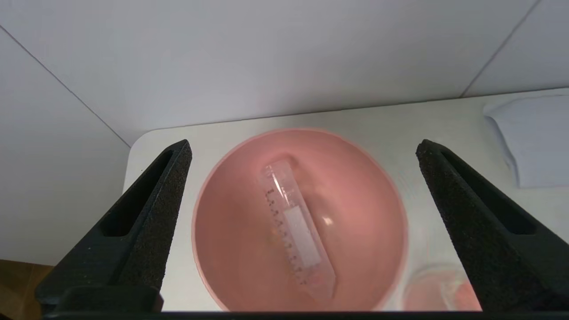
Judging by eye, the spot at pixel 242,66 is 25.4 centimeters from the camera.
The distance from the camera to the spot at pixel 441,118 is 32.0 centimeters.
Looking through the camera, the bowl seen at 304,146 is about 24.8 centimeters away.
Measured from the camera, the spot at pixel 64,58 is 21.7 centimeters away.
The straight-line distance between the bowl seen at 304,146 and the spot at pixel 377,45 is 11.0 centimeters.
